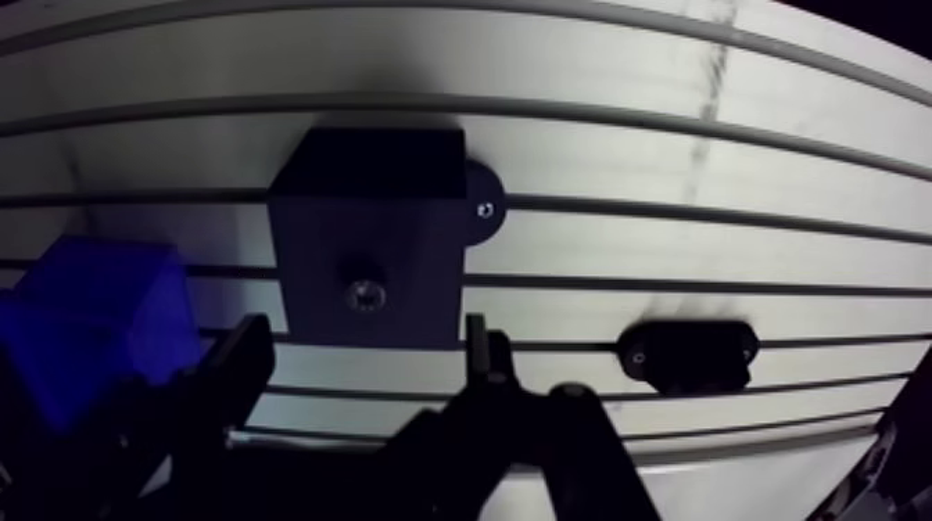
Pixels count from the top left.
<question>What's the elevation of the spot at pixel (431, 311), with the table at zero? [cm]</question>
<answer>It's 7.1 cm up.</answer>
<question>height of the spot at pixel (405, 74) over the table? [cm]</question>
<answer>Its height is 0.0 cm.</answer>
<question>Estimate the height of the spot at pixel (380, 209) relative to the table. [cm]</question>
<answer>Its height is 7.0 cm.</answer>
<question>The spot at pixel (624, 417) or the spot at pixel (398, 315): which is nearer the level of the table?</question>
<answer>The spot at pixel (624, 417) is lower.</answer>
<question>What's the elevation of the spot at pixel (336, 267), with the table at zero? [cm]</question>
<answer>Its height is 7.0 cm.</answer>
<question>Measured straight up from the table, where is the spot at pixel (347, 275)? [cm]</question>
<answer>Its height is 7.0 cm.</answer>
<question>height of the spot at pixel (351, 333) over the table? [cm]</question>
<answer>Its height is 7.1 cm.</answer>
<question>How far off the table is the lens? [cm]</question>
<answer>The camera is at 23.6 cm.</answer>
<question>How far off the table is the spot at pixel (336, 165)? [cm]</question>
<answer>Its height is 4.4 cm.</answer>
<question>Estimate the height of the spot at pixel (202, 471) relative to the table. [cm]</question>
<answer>It's 18.8 cm up.</answer>
